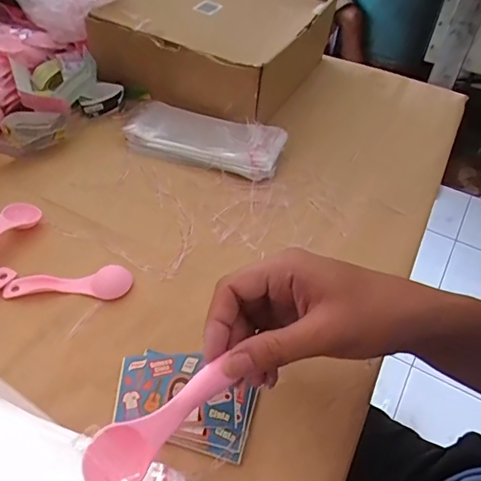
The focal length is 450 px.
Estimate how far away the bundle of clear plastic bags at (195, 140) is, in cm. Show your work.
Endpoints: (126, 124), (279, 157)
Actual size ≈ 19.3 cm
Apparent size = √((279 − 126)² + (157 − 124)²) = 157 px
Distance = focal length × actual size / apparent size = 450 × 19.3 / 157 = 55.3 cm
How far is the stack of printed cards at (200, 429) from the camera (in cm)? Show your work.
Endpoints: (119, 374), (252, 420)
Actual size ≈ 10.8 cm
Apparent size = √((252 − 119)² + (420 − 374)²) = 141 px
Distance = focal length × actual size / apparent size = 450 × 10.8 / 141 = 34.5 cm
